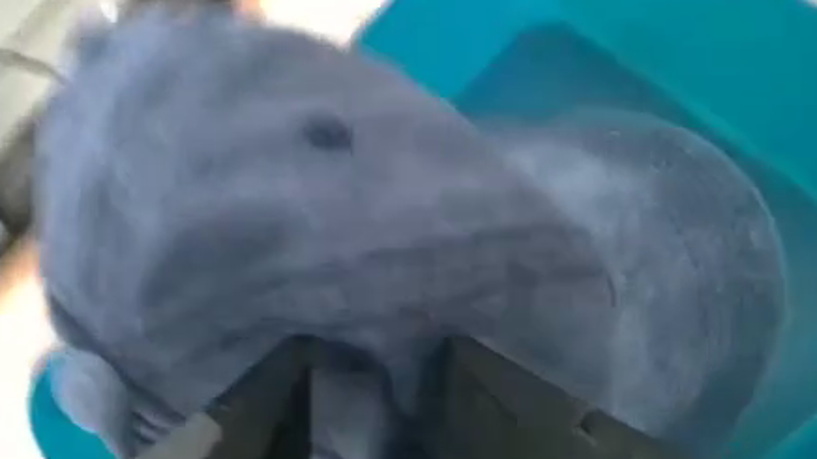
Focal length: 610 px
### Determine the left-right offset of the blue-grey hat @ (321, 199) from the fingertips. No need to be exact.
1 cm left

